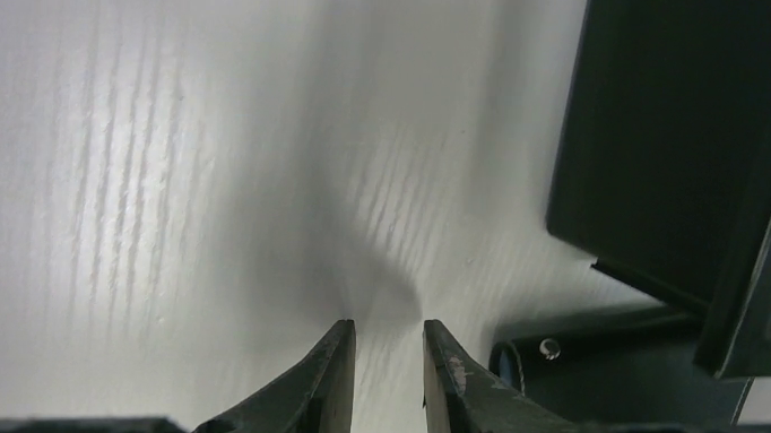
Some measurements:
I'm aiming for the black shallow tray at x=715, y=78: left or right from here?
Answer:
Right.
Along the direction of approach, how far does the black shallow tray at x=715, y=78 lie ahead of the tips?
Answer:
1.0 centimeters.
